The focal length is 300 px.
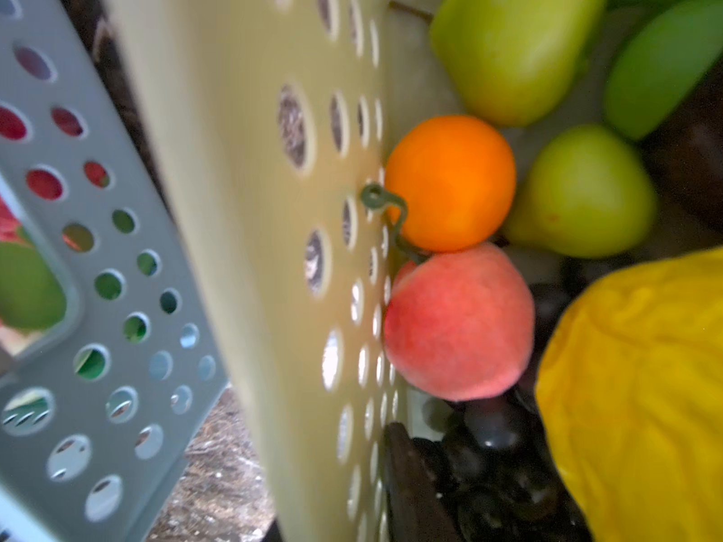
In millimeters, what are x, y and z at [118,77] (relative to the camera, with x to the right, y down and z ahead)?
(-84, -63, 104)

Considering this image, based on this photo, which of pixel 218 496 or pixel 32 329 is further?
pixel 218 496

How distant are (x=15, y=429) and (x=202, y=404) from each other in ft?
0.19

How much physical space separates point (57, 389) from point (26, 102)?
69mm

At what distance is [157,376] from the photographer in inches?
3.98

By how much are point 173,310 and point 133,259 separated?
22 mm

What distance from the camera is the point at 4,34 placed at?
75mm

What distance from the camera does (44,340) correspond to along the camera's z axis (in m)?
0.07

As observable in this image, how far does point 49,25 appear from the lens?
0.09 meters

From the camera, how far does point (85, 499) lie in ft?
0.24

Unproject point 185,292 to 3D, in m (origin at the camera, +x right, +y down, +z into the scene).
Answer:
(-0.069, 0.008, 0.119)

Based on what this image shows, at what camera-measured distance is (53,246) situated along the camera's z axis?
0.08 meters

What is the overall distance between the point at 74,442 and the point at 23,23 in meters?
0.10

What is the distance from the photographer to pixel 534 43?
0.204ft

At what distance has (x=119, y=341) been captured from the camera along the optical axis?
0.09 meters

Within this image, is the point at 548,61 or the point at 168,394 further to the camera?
the point at 168,394

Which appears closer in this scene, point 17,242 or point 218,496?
point 17,242
